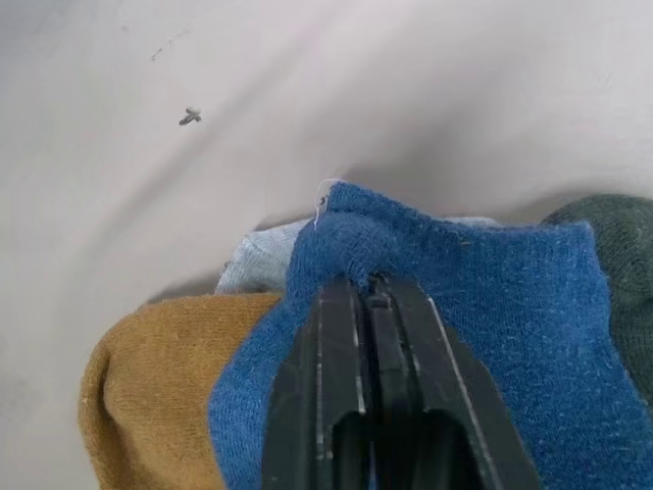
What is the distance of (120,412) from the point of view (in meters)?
0.12

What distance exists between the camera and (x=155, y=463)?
0.397 ft

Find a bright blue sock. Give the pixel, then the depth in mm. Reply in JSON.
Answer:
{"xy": [490, 297], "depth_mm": 99}

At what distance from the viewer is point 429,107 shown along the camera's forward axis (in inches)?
5.93

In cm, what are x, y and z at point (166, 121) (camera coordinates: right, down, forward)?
(-6.1, -4.8, 15.8)

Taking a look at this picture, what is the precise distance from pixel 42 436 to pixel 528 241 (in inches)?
6.61

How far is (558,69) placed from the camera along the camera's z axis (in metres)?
0.15

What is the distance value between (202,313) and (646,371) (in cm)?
12.7

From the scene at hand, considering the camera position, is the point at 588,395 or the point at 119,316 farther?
the point at 119,316

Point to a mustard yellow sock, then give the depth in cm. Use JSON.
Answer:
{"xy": [154, 388], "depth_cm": 12.2}

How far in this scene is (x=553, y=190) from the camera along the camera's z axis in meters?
0.14

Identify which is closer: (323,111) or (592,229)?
(592,229)

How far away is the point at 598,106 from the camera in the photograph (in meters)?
0.15

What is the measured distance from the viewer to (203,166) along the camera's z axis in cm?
15.3

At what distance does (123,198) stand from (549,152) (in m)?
0.16

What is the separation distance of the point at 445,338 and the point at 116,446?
111 millimetres

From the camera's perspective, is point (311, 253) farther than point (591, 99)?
No

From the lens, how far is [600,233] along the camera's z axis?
0.378ft

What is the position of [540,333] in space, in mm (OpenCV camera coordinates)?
(53, 21, 96)
